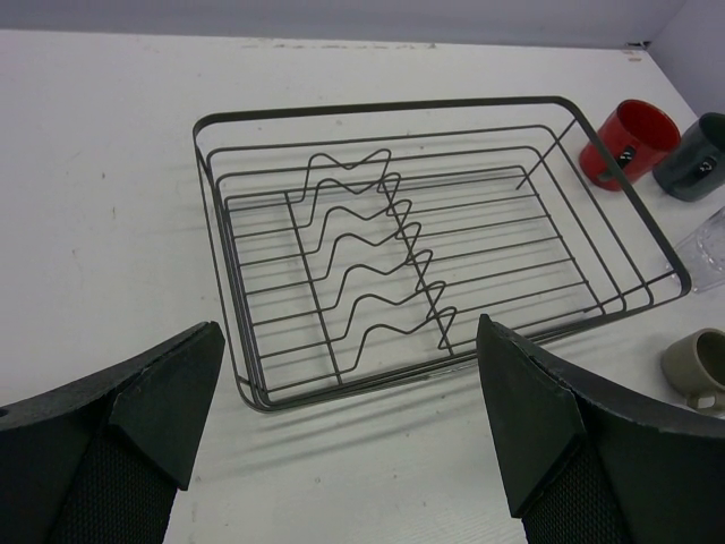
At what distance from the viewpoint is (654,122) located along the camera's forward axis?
570mm

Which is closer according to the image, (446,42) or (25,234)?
(25,234)

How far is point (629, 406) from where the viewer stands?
0.076m

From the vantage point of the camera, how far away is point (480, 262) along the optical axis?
497 mm

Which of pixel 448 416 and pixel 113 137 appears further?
pixel 113 137

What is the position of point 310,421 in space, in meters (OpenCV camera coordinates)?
(-0.051, 0.126, 0.381)

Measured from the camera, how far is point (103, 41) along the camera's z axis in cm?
52.2

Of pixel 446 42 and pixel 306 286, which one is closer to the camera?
pixel 306 286

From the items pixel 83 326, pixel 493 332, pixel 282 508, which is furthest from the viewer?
pixel 83 326

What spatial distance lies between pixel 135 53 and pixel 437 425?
1.782 feet

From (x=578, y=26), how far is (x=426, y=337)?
0.667 m

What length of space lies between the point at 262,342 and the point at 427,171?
28.9cm

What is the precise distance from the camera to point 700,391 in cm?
43.3

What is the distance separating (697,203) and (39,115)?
0.843m

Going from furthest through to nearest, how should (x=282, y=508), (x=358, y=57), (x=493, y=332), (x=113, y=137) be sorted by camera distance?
(x=358, y=57) → (x=113, y=137) → (x=282, y=508) → (x=493, y=332)

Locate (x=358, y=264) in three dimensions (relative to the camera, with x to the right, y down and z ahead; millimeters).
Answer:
(-11, -11, 460)

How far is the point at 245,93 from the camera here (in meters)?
0.534

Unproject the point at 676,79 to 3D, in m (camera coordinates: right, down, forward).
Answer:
(0.568, -0.362, 0.807)

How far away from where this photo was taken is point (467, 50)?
2.218 feet

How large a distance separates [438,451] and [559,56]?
671 millimetres

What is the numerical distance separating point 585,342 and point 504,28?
54.1cm

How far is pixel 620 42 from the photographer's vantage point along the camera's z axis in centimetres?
82.4

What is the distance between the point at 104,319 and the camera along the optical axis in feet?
1.246
